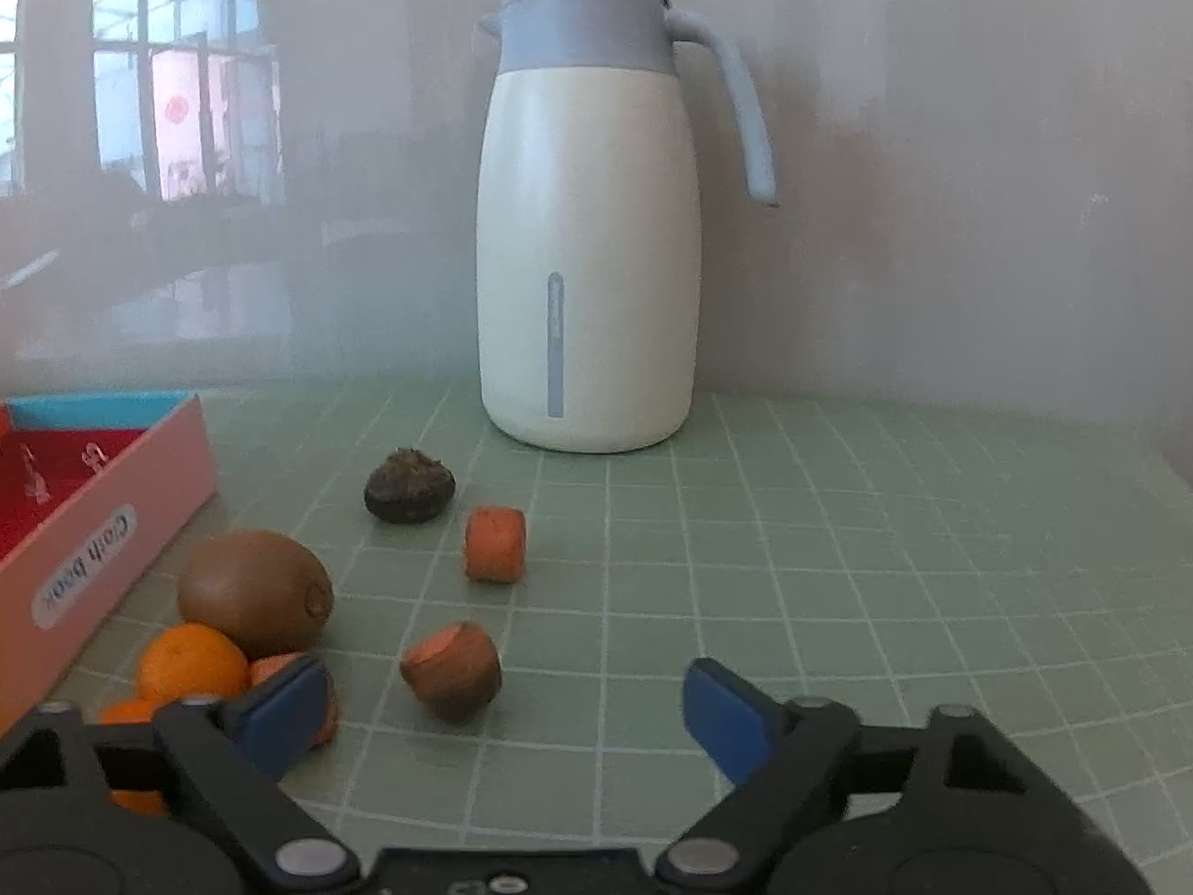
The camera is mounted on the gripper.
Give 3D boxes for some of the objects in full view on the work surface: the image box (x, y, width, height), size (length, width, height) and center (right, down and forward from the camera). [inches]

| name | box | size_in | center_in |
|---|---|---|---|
| brown chestnut | [400, 621, 102, 103] | [1.2, 0.7, 1.2] | [-1.7, 2.9, 7.8] |

